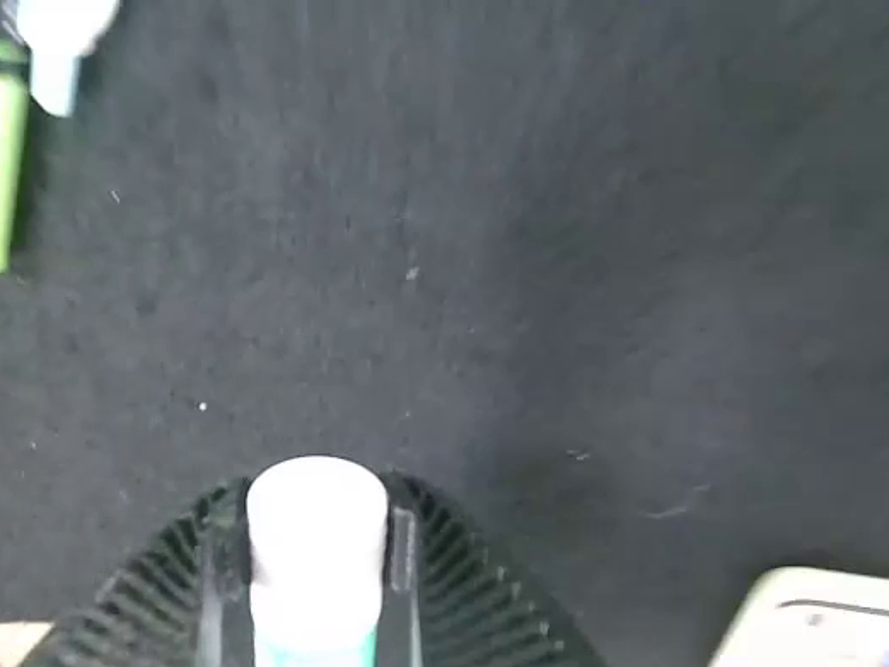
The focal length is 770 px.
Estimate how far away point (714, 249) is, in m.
0.148
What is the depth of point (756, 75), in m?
0.132
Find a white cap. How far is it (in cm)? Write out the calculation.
Location: (55, 72)
Edges: (49, 114), (57, 54)
Size in pixels = √((57 − 49)² + (114 − 54)²) = 61 px
Physical size ≈ 1.1 cm
Depth = focal length × physical size / size in pixels = 770 × 1.1 / 61 = 13.9 cm
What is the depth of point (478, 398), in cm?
17.0
